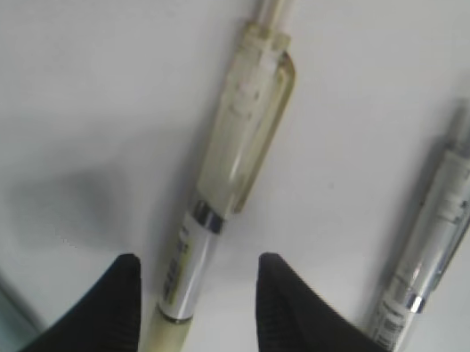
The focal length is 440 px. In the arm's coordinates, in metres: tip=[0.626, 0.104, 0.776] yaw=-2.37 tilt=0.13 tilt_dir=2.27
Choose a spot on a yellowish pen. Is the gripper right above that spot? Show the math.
Yellowish pen: pixel (218, 213)
Where the gripper would land: (200, 279)
Error right in the image ≈ 0.004 m
Error up in the image ≈ 0.023 m
Image right, in the arm's axes = (cos(yaw), sin(yaw)) = (cos(-2.37), sin(-2.37)) = (-0.717, -0.697)
Image up, in the arm's axes = (-sin(yaw), cos(yaw)) = (0.697, -0.717)
Move = error right × image right + error up × image up = 0.004 × (-0.717, -0.697) + 0.023 × (0.697, -0.717) = (0.013, -0.019) m
Target = tip + move = (0.626, 0.104) + (0.013, -0.019) = (0.639, 0.085) m
Length of the move = √(0.013² + (-0.019)²) = 0.023 m
Lined up (within 0.02 m)? 0.023 ≥ 0.02, so no
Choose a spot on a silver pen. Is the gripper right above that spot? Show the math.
Silver pen: pixel (427, 249)
Where the gripper would land: (200, 279)
Error right in the image ≈ 0.062 m
Error up in the image ≈ 0.009 m
Image right, in the arm's axes = (cos(yaw), sin(yaw)) = (cos(-2.37), sin(-2.37)) = (-0.717, -0.697)
Image up, in the arm's axes = (-sin(yaw), cos(yaw)) = (0.697, -0.717)
Move = error right × image right + error up × image up = 0.062 × (-0.717, -0.697) + 0.009 × (0.697, -0.717) = (-0.038, -0.050) m
Target = tip + move = (0.626, 0.104) + (-0.038, -0.050) = (0.588, 0.054) m
Length of the move = √((-0.038)² + (-0.050)²) = 0.063 m
Lined up (within 0.02 m)? 0.063 ≥ 0.02, so no
